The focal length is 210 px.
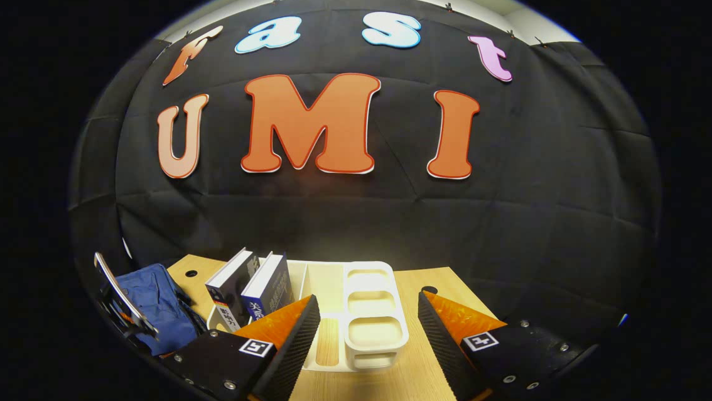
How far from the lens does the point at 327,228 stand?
52.7cm

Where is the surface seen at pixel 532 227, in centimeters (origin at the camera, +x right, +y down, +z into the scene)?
(67.9, 10.8, 54.7)

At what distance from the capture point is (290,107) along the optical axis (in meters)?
0.404

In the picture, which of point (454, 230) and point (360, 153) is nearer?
point (360, 153)

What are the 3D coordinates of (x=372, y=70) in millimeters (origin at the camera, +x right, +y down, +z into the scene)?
(37, -367, 402)

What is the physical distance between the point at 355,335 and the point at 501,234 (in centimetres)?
61.8

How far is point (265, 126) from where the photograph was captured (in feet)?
1.360

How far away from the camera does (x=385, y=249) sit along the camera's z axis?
56.3 centimetres

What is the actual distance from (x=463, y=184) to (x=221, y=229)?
75.3cm

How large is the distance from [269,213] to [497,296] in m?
0.968

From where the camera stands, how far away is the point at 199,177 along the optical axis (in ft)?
1.521

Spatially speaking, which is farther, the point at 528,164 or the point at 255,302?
the point at 528,164

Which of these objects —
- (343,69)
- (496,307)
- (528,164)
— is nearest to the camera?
(343,69)

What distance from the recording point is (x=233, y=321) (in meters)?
0.201

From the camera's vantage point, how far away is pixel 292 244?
1.783 feet

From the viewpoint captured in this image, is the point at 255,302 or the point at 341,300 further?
the point at 341,300

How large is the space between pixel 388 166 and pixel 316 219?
239 mm

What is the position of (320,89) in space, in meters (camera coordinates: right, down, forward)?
(-0.084, -0.294, 0.399)

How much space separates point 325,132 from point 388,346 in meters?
0.475

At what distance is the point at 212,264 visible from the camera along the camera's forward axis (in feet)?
1.859

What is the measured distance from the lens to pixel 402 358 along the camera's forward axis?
27.2cm

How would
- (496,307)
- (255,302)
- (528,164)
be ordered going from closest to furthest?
1. (255,302)
2. (528,164)
3. (496,307)

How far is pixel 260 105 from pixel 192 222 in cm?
49.7
